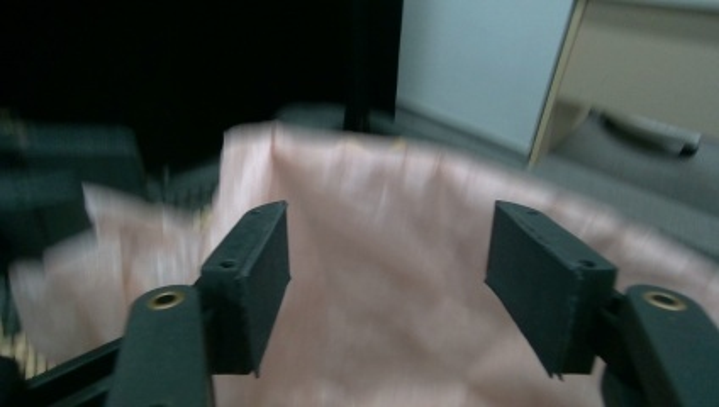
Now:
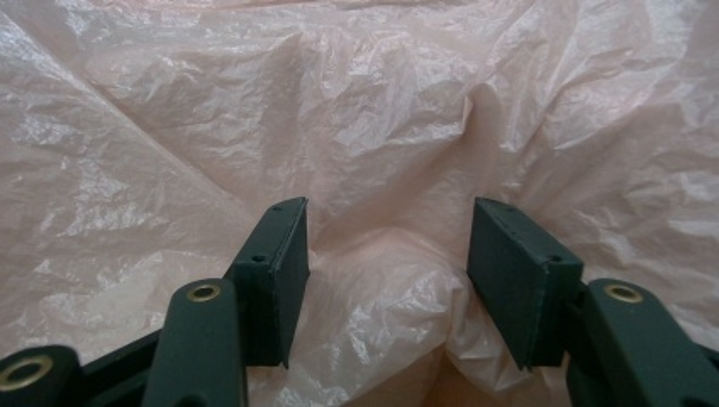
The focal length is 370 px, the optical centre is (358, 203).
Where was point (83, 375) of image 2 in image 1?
on the gripper
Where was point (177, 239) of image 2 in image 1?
hidden
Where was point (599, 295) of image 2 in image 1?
on the gripper
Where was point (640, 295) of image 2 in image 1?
on the gripper
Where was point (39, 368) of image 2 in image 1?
on the gripper
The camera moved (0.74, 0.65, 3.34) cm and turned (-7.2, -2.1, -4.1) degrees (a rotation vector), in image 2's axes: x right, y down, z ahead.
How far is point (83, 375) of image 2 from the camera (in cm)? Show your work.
Same point in image 1: it moves with the camera, so can't triangulate
Estimated depth ≈ 5.9 cm
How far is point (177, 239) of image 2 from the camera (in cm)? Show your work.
Same point in image 1: hidden, so can't triangulate
Estimated depth ≈ 16.5 cm
